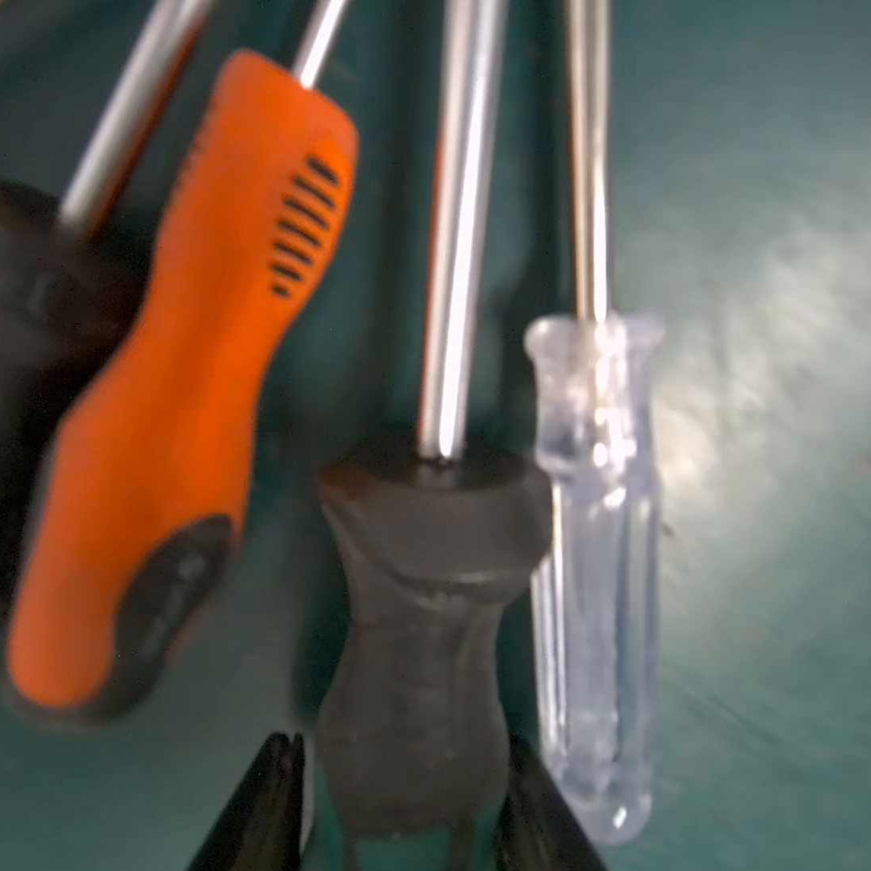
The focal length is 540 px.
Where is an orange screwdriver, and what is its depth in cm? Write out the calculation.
Location: (148, 465)
Edge pixels: (67, 723), (284, 70)
Span in pixels = sqrt((284 - 67)**2 + (723 - 70)**2) = 688 px
Real span ~ 7.7 cm
Distance = focal length * real span / span in pixels = 540 * 7.7 / 688 = 6.0 cm
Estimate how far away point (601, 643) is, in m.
0.08
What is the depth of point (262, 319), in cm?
6.4
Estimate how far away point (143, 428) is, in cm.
6.2
